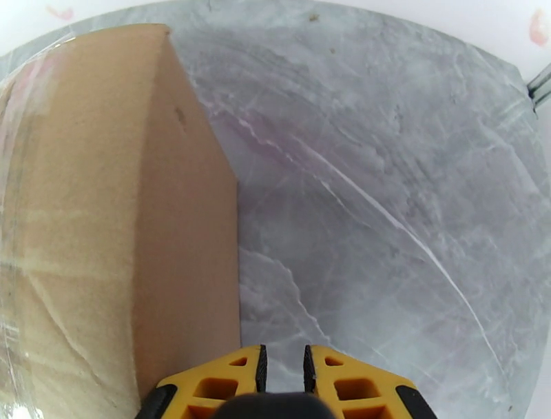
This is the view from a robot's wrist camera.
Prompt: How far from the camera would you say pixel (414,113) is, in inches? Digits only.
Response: 10.2

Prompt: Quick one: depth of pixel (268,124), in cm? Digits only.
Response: 24.7

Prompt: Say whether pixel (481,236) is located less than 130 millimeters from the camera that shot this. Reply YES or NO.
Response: NO

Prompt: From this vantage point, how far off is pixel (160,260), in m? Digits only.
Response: 0.075

